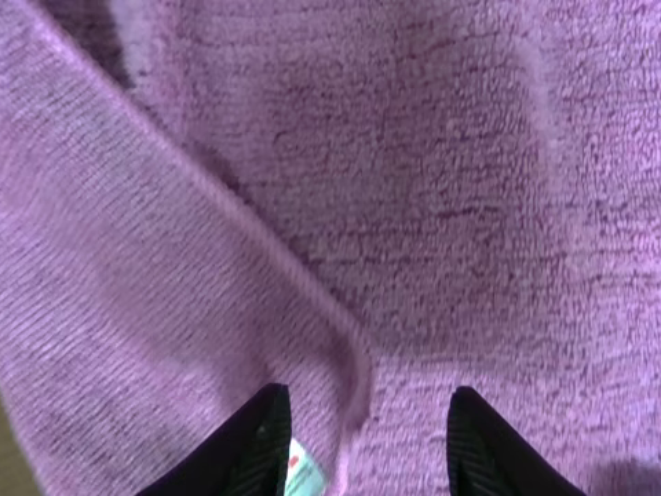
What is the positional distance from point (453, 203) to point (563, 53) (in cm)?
4.7

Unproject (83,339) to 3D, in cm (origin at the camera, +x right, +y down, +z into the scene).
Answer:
(-7.2, 2.7, 13.6)

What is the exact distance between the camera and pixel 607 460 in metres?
0.116

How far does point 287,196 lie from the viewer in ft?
0.406

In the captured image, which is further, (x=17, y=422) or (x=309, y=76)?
(x=17, y=422)

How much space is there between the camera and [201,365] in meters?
0.132

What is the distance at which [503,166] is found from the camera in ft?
0.375

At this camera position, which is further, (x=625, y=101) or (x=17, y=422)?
(x=17, y=422)

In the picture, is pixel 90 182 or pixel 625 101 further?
pixel 90 182

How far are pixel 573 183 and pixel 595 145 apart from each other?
0.037 ft

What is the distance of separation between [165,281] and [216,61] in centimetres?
6.3

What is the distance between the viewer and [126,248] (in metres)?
0.132

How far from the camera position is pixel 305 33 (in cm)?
11.9

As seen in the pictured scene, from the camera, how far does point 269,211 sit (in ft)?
0.410

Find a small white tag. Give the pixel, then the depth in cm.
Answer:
[310,467], 12.7 cm

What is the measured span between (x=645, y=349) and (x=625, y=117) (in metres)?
0.061

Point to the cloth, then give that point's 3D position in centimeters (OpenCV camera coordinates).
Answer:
(500, 207), at (4.5, -1.1, 11.5)

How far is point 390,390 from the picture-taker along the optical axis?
12.4cm

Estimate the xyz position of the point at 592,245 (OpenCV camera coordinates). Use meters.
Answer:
(0.069, -0.001, 0.112)
